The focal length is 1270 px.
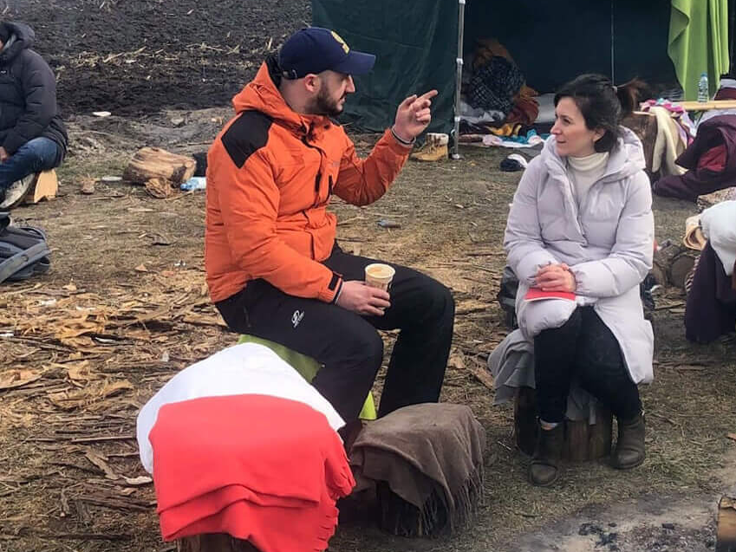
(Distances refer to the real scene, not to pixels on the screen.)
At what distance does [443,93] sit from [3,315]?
5.47 metres

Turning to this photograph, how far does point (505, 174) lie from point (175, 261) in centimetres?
353

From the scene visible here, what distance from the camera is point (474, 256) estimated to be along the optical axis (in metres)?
8.13

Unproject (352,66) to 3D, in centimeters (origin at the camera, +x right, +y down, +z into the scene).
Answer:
(-5, -76, 459)

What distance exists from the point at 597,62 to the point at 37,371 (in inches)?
382

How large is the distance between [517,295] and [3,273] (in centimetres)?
345

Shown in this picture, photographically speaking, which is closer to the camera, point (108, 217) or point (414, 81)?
point (108, 217)

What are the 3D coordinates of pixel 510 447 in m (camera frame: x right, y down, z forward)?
(0.58, 0.70, 5.18)

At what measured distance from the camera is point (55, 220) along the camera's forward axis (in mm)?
9360

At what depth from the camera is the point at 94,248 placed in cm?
853

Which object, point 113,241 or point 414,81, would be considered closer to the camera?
point 113,241

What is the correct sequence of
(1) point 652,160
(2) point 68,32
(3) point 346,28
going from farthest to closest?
(2) point 68,32, (3) point 346,28, (1) point 652,160

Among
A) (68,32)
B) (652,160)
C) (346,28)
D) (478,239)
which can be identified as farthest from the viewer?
(68,32)

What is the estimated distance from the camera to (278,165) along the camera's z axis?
456 centimetres

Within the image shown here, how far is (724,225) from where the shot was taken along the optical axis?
587cm

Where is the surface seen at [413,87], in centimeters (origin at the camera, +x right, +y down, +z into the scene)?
(43, -177, 1185)

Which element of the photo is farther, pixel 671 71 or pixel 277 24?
pixel 277 24

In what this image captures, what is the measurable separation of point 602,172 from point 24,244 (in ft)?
13.5

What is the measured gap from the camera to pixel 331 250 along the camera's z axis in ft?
16.2

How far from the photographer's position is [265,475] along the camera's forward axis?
3.51 meters

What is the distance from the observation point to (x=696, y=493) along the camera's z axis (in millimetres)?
4709

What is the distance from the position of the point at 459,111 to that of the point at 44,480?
7110mm

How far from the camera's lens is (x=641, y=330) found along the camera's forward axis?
16.1 feet
